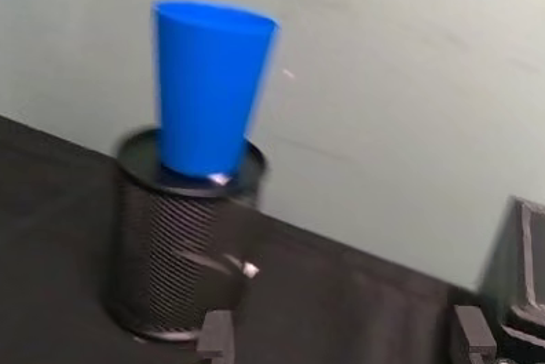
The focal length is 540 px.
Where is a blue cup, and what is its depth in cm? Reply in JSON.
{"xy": [214, 47], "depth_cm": 25.2}
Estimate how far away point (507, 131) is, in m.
0.62
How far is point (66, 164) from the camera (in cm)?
46.5
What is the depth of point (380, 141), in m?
0.68
